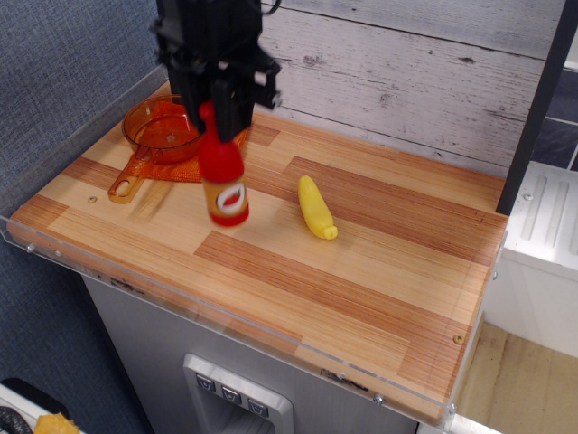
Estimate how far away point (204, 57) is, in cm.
33.2
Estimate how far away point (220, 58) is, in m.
0.326
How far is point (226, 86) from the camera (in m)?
0.333
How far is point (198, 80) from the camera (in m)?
0.361
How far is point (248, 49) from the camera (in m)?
0.332
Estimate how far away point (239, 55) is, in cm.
32.7
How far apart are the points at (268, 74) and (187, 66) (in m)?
0.066
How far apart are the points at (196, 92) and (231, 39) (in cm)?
5.0
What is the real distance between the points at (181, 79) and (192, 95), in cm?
1.3
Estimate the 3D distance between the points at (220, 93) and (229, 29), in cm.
3.8
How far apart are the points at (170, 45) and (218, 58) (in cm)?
6.2
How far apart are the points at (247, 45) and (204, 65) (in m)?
0.036
